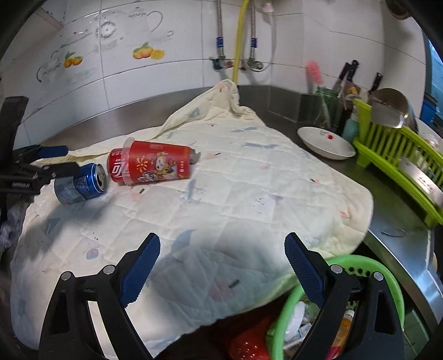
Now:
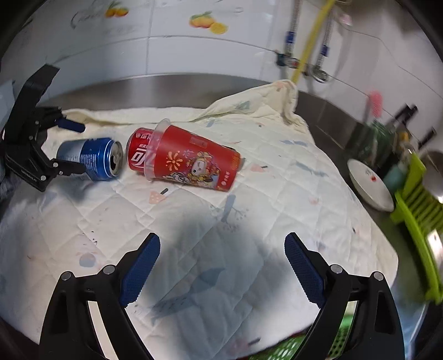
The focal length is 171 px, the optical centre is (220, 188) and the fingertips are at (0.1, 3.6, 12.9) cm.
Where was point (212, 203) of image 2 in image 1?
[178, 188]
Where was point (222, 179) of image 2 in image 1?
[179, 167]
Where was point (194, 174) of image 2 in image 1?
[158, 170]
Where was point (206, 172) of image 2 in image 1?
[166, 165]
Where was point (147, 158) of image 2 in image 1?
[123, 168]
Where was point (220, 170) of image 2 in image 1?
[176, 161]
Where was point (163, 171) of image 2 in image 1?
[136, 174]
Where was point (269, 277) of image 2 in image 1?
[234, 229]
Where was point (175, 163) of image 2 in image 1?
[143, 165]
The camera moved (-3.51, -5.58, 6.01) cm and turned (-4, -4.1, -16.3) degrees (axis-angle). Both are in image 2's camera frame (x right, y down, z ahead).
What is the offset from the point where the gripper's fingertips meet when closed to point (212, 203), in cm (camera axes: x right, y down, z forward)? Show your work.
In image 1: (178, 188)
Lens distortion: small
Without the rotation = (178, 188) rotated by (4, 4.1, 16.3) degrees = (194, 166)
Disparity in y = 166 - 203 = -37 px
Pixels from centre = 166 - 188 = -22 px
Depth = (focal length * move down - pixels from centre * move ahead) / disparity = (171 * (-5.58) - (-22) * 6.01) / (-37) = (-954.18 - (-132.22)) / (-37) = -821.96 / (-37) = 22.2 cm
Right of the camera = (x - centre x) * depth / focal length = (212 - 220) * 22.2 / 171 = -1.0 cm
Down from the camera = (y - centre y) * depth / focal length = (203 - 188) * 22.2 / 171 = 1.9 cm
From the fingertips = (right, down, depth) - fingertips = (-1.0, 1.9, 22.2) - (0.1, 3.6, 12.9) = (-1.1, -1.7, 9.3) cm
Would the fingertips close on that exact spot? no
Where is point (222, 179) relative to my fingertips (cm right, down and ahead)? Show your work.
In image 1: (179, 167)
Lens distortion: small
Without the rotation = (179, 167) rotated by (4, 4.1, 16.3) degrees = (200, 146)
Disparity in y = 146 - 179 = -33 px
Pixels from centre = 146 - 188 = -42 px
Depth = (focal length * move down - pixels from centre * move ahead) / disparity = (171 * (-5.58) - (-42) * 6.01) / (-33) = (-954.18 - (-252.42)) / (-33) = -701.76 / (-33) = 21.3 cm
Right of the camera = (x - centre x) * depth / focal length = (222 - 220) * 21.3 / 171 = 0.2 cm
Down from the camera = (y - centre y) * depth / focal length = (179 - 188) * 21.3 / 171 = -1.1 cm
From the fingertips = (right, down, depth) - fingertips = (0.2, -1.1, 21.3) - (0.1, 3.6, 12.9) = (0.1, -4.7, 8.4) cm
Would the fingertips close on that exact spot? no
